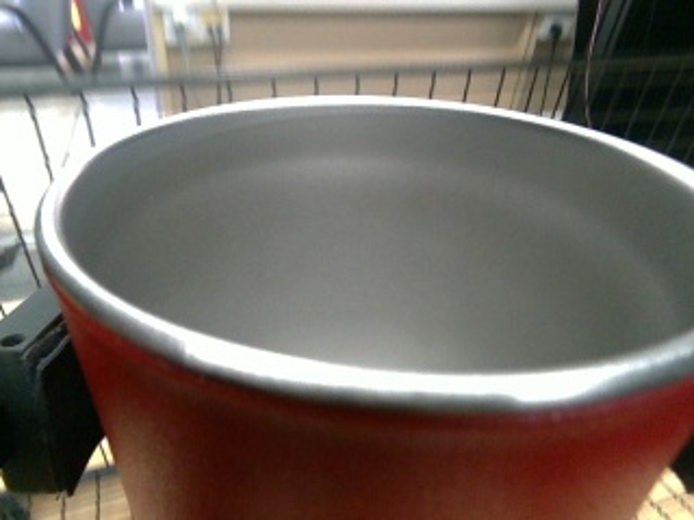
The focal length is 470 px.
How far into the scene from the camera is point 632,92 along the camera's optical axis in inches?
49.29

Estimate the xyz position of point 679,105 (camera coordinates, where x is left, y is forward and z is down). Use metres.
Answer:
(-0.813, 1.228, -0.381)

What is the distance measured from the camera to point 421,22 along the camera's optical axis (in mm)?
1425

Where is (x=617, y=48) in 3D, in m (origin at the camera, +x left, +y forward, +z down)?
(-0.661, 1.218, -0.522)

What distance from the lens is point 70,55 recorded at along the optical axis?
8.476 feet

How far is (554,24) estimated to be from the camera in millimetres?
1557

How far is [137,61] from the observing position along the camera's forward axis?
2.91 meters

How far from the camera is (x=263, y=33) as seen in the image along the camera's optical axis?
1.26 m

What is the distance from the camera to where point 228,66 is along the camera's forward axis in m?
1.27

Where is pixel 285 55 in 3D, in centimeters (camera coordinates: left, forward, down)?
(17.6, 131.6, -57.9)

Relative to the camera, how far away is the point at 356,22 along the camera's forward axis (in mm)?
1348

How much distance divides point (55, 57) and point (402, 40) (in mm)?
2029

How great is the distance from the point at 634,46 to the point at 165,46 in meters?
1.17

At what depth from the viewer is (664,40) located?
119.2 centimetres
